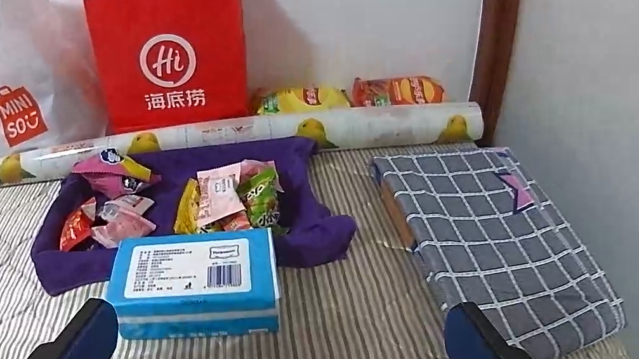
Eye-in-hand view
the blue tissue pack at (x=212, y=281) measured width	10cm
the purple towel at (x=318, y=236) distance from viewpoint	40cm
